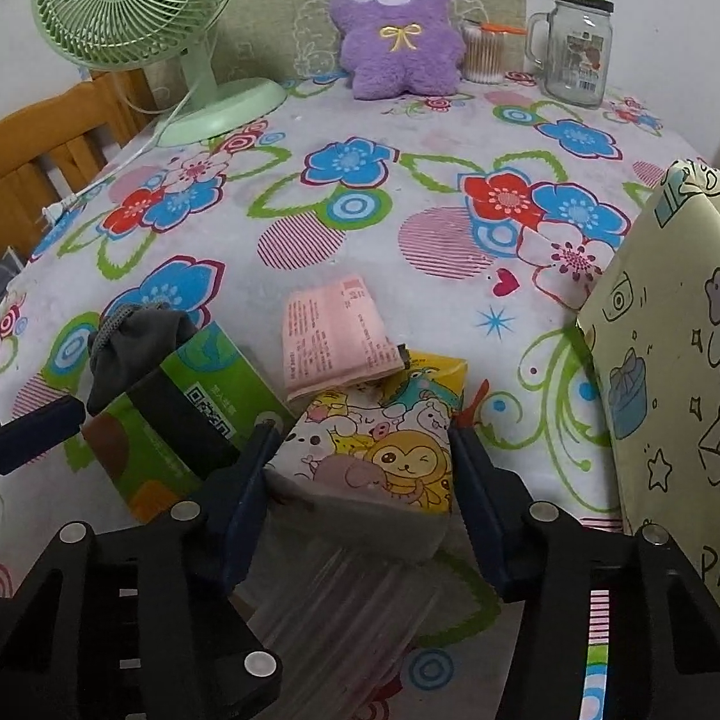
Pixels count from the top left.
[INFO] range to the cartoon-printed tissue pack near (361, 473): 98mm.
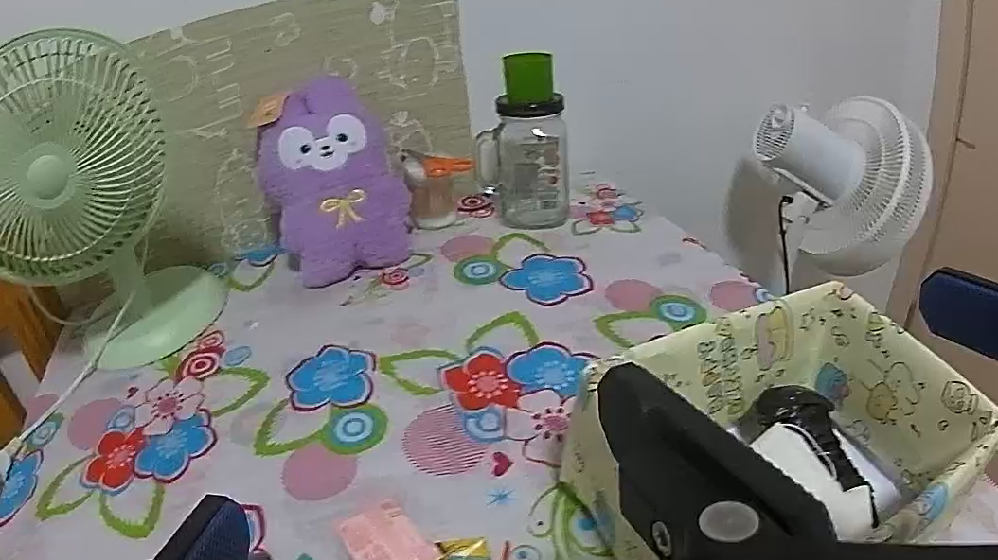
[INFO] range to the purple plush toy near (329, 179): 551mm.
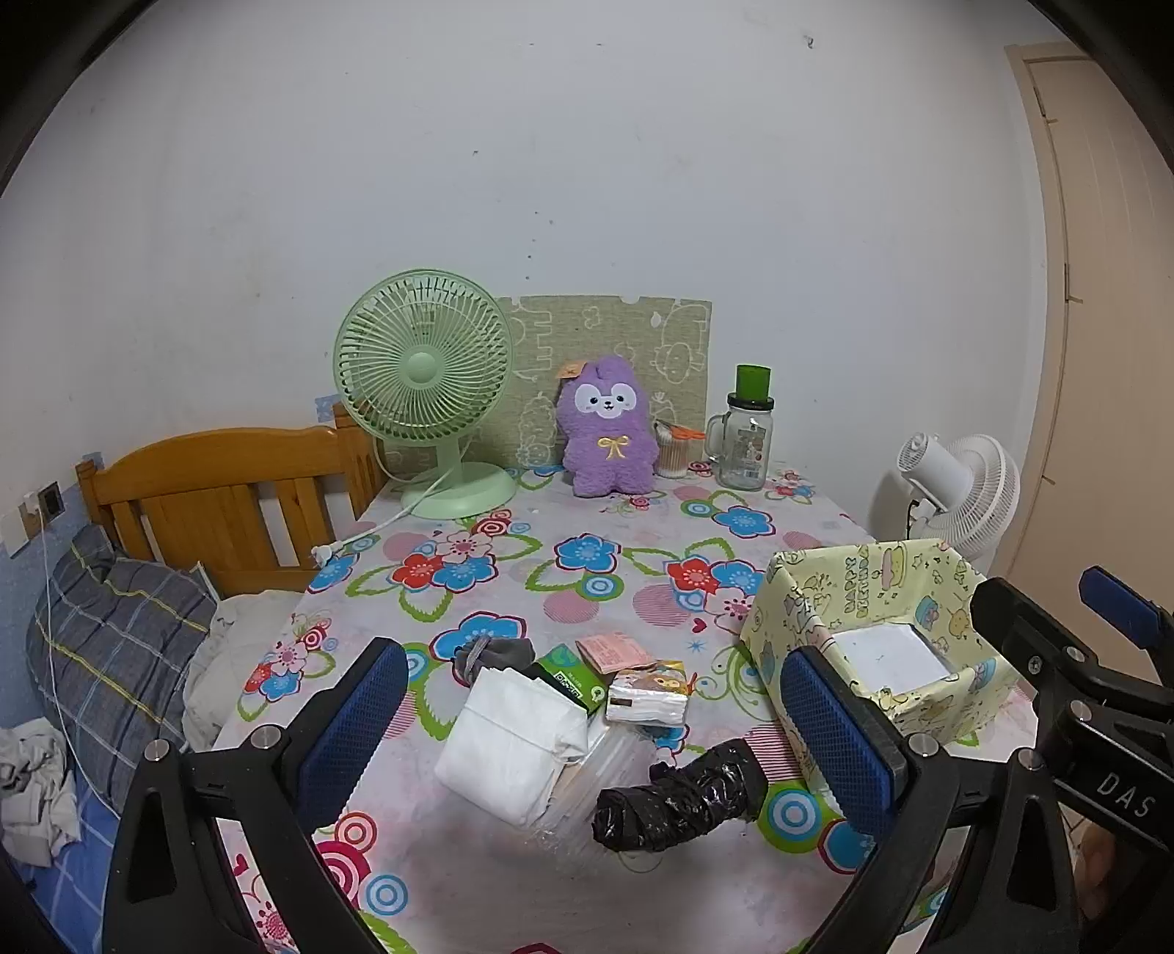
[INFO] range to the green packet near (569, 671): 309mm.
